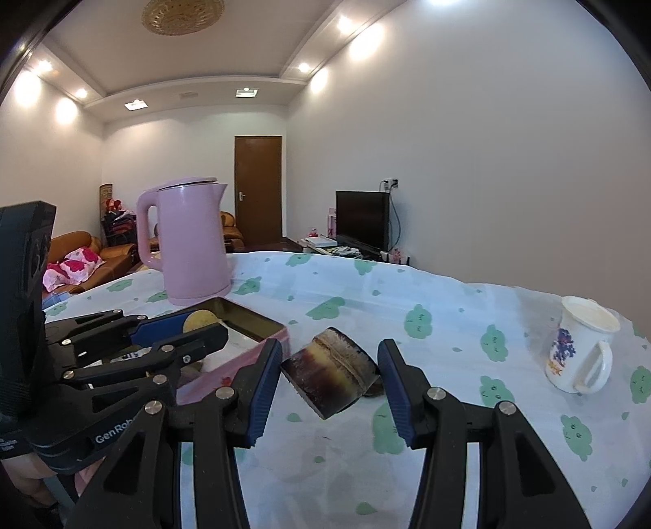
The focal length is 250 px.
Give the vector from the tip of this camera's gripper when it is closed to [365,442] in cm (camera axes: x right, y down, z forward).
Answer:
(2.9, 9.6, 4.4)

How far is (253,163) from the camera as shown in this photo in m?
3.93

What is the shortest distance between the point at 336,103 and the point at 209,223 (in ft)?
8.87

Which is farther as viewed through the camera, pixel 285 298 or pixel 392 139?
pixel 392 139

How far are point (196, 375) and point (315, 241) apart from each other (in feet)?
7.55

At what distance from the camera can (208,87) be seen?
102.66 inches

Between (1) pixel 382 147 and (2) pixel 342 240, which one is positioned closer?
(1) pixel 382 147

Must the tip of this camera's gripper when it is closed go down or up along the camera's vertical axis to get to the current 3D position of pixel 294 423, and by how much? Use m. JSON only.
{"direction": "down", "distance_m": 0.087}

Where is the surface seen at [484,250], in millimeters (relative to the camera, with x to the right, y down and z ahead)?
(853, -169, 1176)

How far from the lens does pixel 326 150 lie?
267.5 cm

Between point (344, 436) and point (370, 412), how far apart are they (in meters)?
0.04

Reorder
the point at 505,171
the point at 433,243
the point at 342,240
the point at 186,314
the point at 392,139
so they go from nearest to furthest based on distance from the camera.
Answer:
the point at 186,314 → the point at 505,171 → the point at 433,243 → the point at 392,139 → the point at 342,240

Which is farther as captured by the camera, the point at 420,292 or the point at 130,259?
the point at 130,259

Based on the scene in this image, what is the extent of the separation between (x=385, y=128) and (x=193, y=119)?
11.682 feet

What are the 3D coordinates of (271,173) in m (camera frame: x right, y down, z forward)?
(-1.034, -1.915, 4.113)

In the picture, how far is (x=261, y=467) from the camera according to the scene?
0.14 m

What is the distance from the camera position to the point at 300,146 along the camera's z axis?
132.64 inches

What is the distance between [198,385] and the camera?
6.81 inches

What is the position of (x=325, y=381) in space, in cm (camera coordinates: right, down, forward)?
(-0.2, 4.2, 9.9)

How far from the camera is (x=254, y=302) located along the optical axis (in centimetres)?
42.6

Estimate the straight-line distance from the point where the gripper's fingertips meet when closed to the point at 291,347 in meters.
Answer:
0.19

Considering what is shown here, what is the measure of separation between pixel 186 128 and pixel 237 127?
0.95m

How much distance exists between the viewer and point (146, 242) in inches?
15.89

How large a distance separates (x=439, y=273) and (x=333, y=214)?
1.40m

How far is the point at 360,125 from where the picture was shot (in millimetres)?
2008

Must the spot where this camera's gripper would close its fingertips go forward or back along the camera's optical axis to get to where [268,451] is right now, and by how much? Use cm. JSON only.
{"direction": "forward", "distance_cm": 3.1}

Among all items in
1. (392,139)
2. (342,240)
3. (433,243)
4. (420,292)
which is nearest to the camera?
(420,292)
